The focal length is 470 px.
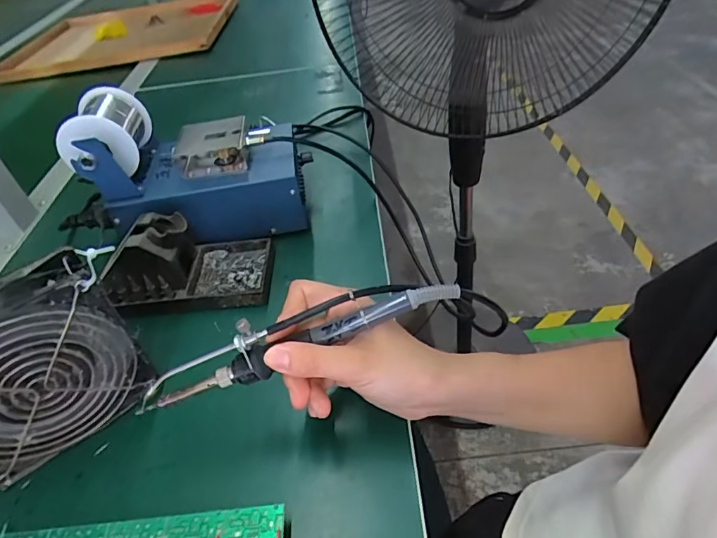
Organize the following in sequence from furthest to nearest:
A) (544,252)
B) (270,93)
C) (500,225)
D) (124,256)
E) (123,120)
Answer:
(500,225) → (544,252) → (270,93) → (123,120) → (124,256)

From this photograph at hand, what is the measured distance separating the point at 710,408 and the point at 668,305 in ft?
0.259

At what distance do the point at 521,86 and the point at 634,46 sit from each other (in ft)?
0.447

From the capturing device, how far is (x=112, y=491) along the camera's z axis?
0.305 metres

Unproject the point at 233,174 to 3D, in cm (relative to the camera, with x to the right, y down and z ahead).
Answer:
(-12.0, -9.1, 45.4)

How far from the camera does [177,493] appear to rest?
302mm

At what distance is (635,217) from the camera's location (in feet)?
5.146

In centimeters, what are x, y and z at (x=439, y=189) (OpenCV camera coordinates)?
(31.9, -31.4, 185.5)

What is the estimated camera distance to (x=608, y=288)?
54.28 inches

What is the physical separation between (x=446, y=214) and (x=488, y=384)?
1.464 meters

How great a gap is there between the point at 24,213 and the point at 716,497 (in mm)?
657

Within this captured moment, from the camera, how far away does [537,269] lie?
145.6 centimetres

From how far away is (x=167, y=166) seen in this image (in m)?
0.468

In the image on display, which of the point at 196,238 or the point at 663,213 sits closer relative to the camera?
the point at 196,238

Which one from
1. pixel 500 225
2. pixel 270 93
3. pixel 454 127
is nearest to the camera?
pixel 454 127

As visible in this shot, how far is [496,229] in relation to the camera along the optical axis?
5.470 ft

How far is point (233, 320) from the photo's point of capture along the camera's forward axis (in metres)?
0.410

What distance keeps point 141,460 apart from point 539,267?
4.431ft

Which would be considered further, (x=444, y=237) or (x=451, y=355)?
(x=444, y=237)

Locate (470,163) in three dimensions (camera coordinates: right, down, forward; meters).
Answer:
(0.190, -0.179, 0.803)

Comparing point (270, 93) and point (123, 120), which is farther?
point (270, 93)

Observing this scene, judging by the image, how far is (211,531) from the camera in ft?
0.880

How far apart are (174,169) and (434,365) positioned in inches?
12.78
